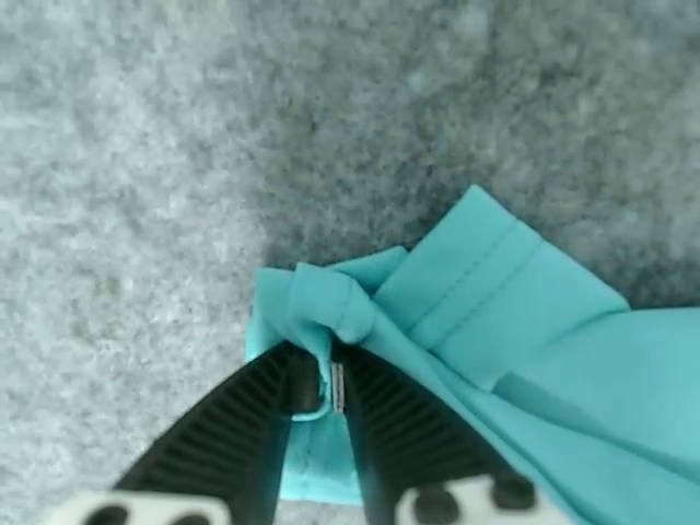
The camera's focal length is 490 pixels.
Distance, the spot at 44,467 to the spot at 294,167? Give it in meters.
0.114 meters

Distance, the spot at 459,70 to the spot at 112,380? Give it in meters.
0.109 meters

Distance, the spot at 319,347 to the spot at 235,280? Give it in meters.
0.025 meters

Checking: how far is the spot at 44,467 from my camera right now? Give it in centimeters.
13.9 centimeters

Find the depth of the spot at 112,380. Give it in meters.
0.125 meters

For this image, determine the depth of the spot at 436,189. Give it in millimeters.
105 millimeters

